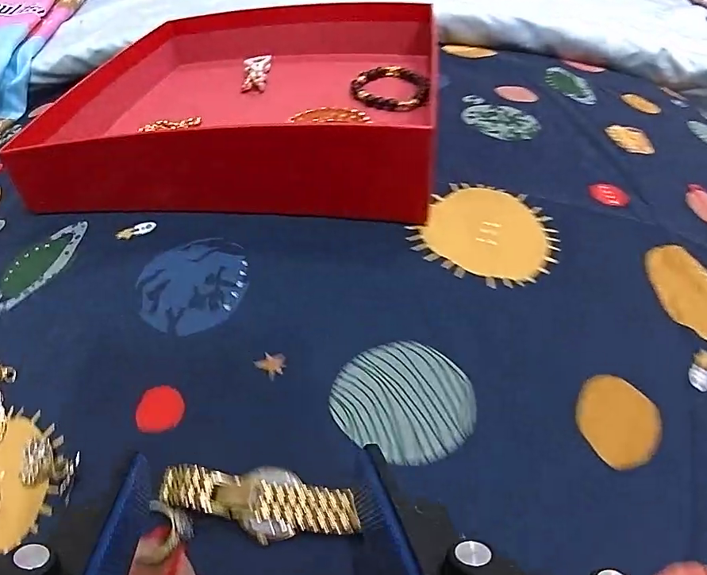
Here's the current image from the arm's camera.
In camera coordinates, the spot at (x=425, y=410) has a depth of 6.4 in.
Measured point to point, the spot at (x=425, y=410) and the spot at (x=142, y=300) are 5.0 in apart.
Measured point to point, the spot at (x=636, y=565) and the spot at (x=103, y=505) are 6.0 in apart.
